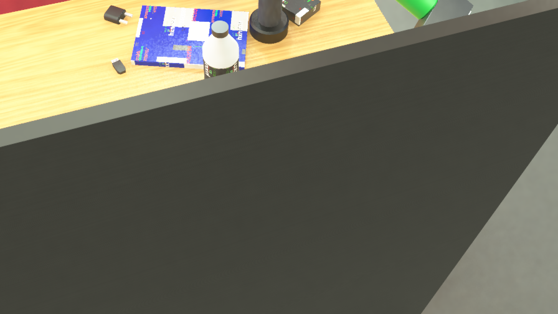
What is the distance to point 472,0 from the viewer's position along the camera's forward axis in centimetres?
251.7

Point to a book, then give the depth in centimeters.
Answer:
(183, 35), 131.9 centimeters

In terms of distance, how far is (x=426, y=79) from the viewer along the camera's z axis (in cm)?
72.5

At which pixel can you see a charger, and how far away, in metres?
[116,15], 1.331 metres

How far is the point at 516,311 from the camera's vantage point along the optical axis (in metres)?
1.830

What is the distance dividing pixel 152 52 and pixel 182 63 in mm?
67

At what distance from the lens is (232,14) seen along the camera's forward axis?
1.360 metres

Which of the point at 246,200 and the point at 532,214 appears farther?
the point at 532,214

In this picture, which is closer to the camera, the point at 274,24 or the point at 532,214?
the point at 274,24

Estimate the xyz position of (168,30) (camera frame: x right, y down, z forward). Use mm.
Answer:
(-229, -261, 1324)

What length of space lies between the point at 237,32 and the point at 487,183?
23.36 inches

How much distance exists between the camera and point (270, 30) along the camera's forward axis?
1.310 metres

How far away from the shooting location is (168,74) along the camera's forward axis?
1278mm

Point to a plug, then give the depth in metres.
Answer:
[118, 66], 1.269 metres

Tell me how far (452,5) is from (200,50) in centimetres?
50.4

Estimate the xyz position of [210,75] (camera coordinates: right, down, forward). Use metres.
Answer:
(-0.126, -0.151, 1.178)

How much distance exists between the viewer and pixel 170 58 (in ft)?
4.210

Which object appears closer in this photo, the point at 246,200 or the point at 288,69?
the point at 288,69

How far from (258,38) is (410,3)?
369mm

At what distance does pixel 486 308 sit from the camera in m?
1.829
